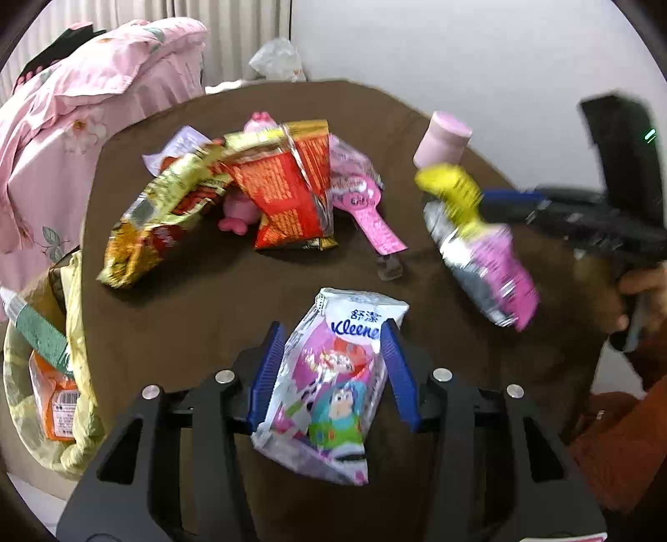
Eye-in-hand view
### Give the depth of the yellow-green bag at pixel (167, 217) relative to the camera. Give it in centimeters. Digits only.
14.3

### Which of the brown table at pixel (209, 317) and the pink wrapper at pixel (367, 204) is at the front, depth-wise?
brown table

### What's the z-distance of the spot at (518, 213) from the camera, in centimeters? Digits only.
13.0

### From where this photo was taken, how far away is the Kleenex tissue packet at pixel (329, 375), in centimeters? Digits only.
12.2

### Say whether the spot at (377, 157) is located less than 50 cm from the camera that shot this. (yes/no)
yes

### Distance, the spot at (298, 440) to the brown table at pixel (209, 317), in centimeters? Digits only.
8.9

